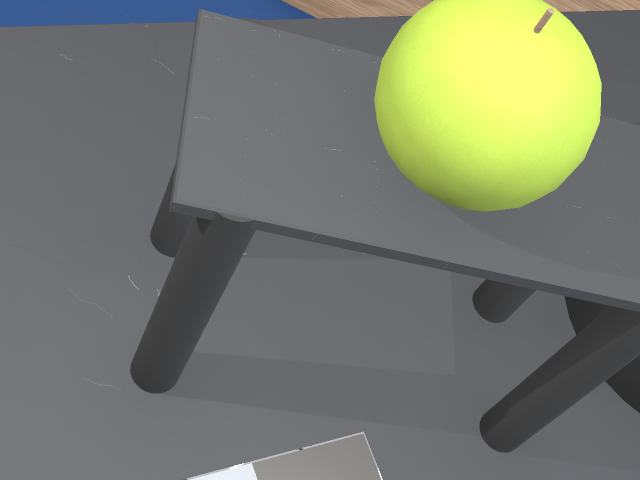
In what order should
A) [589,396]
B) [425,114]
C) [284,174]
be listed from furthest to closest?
[589,396] → [284,174] → [425,114]

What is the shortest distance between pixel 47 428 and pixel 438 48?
0.251 meters

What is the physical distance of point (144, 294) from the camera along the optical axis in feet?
1.720

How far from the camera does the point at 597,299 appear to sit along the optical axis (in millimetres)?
416

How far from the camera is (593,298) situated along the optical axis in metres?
0.415

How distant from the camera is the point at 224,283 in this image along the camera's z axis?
417mm

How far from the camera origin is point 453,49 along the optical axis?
1.168 feet

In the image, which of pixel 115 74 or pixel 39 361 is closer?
pixel 39 361

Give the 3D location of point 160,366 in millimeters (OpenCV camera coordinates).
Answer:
(-73, 58, 474)

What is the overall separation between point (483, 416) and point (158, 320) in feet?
0.636

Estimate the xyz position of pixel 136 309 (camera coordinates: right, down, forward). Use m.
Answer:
(-0.091, 0.035, 0.519)

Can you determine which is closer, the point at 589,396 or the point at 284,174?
the point at 284,174

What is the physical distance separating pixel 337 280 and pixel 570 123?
0.754 feet

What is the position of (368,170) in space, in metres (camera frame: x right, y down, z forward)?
(0.019, -0.027, 0.406)

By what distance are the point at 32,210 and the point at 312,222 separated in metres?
0.204

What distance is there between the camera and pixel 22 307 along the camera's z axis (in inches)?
19.66

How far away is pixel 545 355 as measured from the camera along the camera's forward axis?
58.7 cm

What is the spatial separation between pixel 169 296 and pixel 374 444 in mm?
151

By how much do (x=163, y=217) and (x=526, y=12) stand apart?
8.91 inches

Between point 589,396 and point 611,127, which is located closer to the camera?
point 611,127

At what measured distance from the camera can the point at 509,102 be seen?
35.1 cm

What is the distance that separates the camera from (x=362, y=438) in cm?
33.4

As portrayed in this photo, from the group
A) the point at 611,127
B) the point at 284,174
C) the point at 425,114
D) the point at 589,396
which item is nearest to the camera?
the point at 425,114
